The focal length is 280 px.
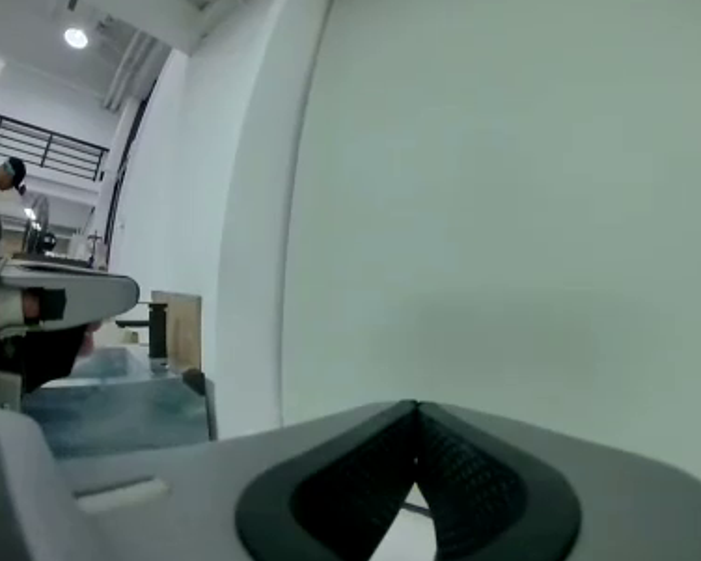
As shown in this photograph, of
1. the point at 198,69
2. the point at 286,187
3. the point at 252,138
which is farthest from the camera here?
the point at 198,69

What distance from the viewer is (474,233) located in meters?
0.529

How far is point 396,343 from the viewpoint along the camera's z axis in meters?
0.638

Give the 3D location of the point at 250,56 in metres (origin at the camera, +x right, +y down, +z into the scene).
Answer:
(-0.410, -0.806, 0.875)

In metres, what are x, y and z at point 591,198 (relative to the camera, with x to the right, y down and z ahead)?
(0.433, -0.150, 0.379)

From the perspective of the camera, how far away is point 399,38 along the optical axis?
2.294ft

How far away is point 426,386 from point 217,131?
1.063m

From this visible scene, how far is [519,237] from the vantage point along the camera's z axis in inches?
18.48

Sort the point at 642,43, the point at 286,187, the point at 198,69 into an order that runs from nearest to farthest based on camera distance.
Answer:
the point at 642,43, the point at 286,187, the point at 198,69

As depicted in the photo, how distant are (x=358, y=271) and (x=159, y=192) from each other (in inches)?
49.67

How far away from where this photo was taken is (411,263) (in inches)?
24.48

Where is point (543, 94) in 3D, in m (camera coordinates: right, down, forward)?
(0.394, -0.405, 0.434)

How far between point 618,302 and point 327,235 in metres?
0.712

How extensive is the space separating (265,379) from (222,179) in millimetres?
616

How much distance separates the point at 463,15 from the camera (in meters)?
0.562

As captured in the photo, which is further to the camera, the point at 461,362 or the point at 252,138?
the point at 252,138

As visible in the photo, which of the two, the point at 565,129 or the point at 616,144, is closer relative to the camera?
the point at 616,144

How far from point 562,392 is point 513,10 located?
3.086 ft

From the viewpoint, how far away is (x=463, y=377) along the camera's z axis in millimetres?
533

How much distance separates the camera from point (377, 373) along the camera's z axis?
0.668m

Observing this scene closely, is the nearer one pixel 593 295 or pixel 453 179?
pixel 593 295

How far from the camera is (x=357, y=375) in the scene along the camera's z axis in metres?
0.706

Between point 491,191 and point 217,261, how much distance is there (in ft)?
2.364
